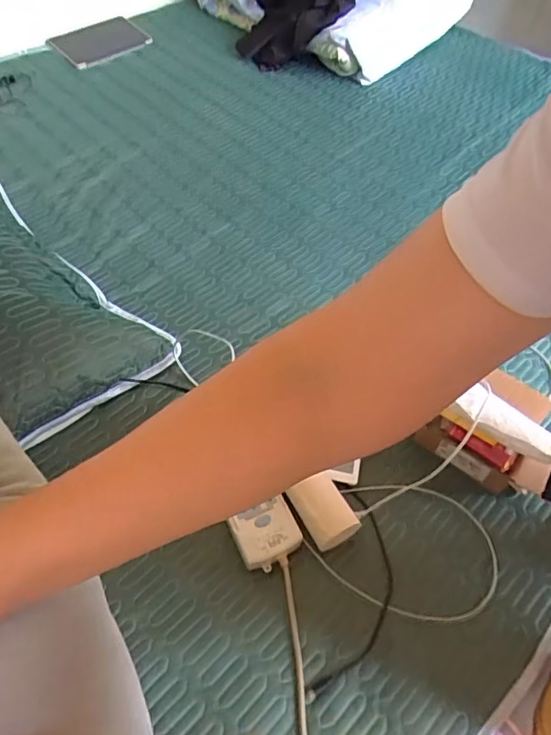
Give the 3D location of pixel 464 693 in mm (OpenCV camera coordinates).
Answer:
(211, 364, 608)

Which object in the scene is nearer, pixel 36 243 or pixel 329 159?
pixel 36 243

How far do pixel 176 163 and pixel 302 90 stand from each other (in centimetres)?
42.8

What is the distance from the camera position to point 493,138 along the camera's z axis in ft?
4.40

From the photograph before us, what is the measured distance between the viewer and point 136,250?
1.02 metres

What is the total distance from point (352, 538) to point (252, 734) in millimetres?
250

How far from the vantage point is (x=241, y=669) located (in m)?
0.61

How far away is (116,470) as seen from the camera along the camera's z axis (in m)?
0.28

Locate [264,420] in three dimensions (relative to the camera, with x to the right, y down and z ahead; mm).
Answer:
(-6, 29, 288)

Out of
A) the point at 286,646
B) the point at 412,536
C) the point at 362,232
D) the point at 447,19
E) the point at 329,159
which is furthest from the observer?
the point at 447,19

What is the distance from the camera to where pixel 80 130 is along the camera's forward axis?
1.22 metres

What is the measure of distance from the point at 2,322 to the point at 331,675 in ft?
2.05

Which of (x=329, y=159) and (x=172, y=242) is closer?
(x=172, y=242)

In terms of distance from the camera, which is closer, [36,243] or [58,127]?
[36,243]

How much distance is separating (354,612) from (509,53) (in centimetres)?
168.3

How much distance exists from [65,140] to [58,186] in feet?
0.56

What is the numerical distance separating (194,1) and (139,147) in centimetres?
79.7

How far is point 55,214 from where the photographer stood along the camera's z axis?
1.05 m

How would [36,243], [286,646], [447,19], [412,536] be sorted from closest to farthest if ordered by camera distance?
1. [286,646]
2. [412,536]
3. [36,243]
4. [447,19]

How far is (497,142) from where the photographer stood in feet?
4.38

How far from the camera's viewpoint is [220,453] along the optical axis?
288 mm

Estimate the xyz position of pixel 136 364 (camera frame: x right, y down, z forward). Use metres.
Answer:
(-0.220, -0.005, 0.823)

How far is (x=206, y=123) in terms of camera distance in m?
1.33
